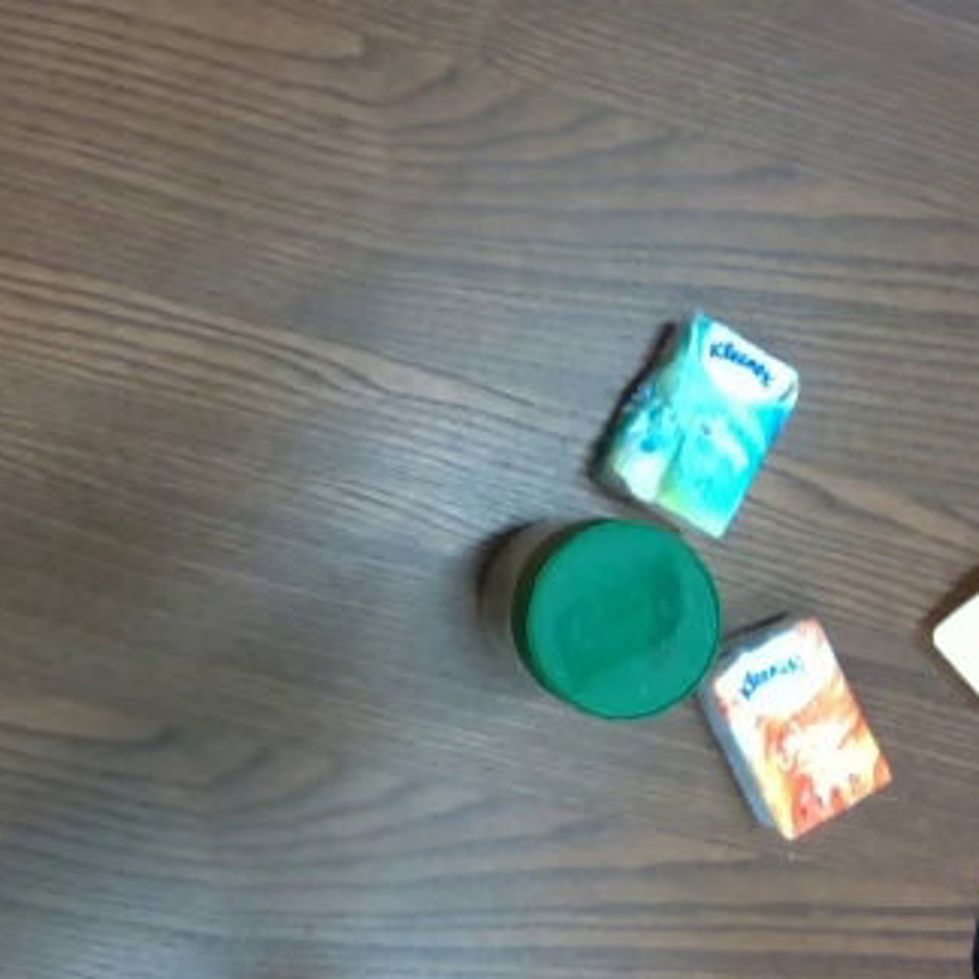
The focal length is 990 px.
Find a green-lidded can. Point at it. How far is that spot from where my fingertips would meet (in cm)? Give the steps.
Where the fingertips would meet: pixel (407, 894), depth ≈ 9.5 cm
Green-lidded can: pixel (605, 605), depth ≈ 31.5 cm
Ahead = object depth - fingertip depth = 31.5 - 9.5 = 22.0 cm
Right of the fingertips ≈ 6.1 cm
Down from the fingertips ≈ -1.5 cm
Straight-line distance = √(ahead² + right² + down²) = √(22.0² + 6.1² + (-1.5)²) = 22.9 cm
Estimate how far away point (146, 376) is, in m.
0.381
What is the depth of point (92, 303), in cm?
37.8
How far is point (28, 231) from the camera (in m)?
0.375
